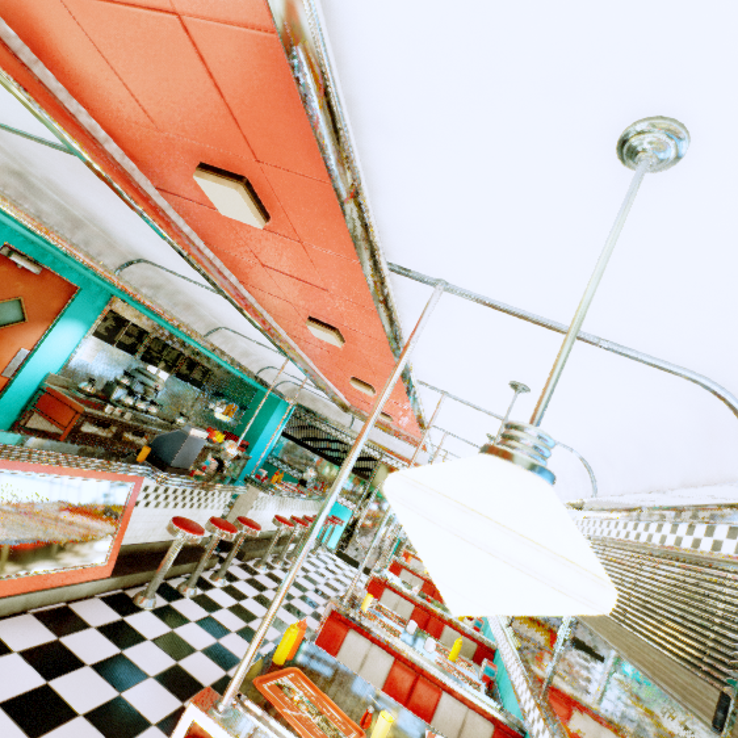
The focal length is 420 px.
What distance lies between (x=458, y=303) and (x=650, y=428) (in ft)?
4.26

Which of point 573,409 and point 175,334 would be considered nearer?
point 573,409

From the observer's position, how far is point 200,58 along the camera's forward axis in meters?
1.62

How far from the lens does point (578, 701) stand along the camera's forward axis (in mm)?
2530

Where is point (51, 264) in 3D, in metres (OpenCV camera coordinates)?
(-4.01, -1.32, 5.33)

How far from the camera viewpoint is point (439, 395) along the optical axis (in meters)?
4.17

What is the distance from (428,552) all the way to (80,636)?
156 inches

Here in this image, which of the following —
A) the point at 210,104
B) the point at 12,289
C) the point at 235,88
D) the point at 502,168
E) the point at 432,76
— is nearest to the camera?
the point at 432,76

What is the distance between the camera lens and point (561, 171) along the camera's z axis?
1.16m

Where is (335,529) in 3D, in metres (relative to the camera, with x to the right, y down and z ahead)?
(-0.82, 3.97, 10.41)

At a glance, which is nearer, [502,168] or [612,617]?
[502,168]

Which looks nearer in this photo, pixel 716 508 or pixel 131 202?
pixel 716 508

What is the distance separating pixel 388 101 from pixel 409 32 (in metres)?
0.22

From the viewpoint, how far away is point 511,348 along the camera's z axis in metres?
2.36

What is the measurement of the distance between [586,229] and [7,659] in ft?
13.5

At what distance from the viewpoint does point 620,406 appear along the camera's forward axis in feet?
7.71

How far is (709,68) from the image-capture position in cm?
79

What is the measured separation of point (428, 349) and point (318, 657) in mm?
2236

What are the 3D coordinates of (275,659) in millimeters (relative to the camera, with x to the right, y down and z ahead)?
(-558, 1731, 2517)

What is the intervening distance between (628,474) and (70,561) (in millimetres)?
4448

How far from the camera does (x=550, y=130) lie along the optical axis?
1.06m

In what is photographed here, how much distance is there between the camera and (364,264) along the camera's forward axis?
2.07 meters

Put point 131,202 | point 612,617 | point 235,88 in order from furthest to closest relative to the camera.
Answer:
point 131,202, point 612,617, point 235,88
